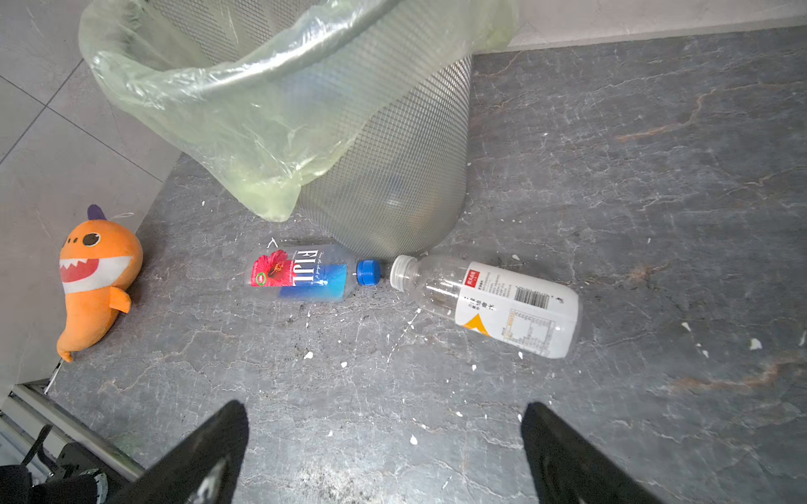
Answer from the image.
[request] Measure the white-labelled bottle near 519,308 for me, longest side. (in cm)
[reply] 18.6 cm
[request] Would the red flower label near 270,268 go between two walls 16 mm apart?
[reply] no
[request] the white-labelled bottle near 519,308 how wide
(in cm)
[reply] 6.3 cm
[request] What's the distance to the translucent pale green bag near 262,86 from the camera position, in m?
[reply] 0.128 m
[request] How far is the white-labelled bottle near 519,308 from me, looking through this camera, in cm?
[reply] 25.9 cm
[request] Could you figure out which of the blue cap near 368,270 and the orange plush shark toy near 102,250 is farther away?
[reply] the orange plush shark toy
